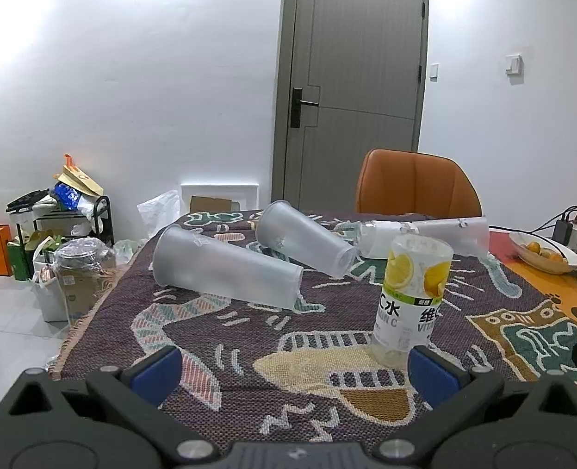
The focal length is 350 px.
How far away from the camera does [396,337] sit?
0.30m

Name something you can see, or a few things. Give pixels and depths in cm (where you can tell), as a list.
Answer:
- glass jar [381,242]
- woven cloth [254,341]: 35.1 cm
- desk [508,323]: 38.3 cm

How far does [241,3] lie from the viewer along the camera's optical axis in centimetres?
158.4

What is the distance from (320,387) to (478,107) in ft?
5.03

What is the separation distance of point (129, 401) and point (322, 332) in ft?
1.05

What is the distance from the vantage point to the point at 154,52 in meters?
1.62

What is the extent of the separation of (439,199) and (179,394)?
1.05m

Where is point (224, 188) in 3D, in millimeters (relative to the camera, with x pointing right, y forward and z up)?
(-359, 1903, 259)

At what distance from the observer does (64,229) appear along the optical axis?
67.70 inches

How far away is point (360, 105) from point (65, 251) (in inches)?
66.14

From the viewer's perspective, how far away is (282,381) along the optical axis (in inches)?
11.55

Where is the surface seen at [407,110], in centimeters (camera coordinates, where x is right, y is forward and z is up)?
(70.0, 188.4, 75.3)

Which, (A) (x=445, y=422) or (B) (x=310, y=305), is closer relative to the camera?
(A) (x=445, y=422)

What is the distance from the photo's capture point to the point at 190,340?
340 mm

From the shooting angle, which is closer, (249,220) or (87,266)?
(249,220)

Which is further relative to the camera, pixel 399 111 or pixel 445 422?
pixel 399 111

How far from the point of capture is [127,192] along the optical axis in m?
1.86

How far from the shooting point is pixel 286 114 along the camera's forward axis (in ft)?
6.01
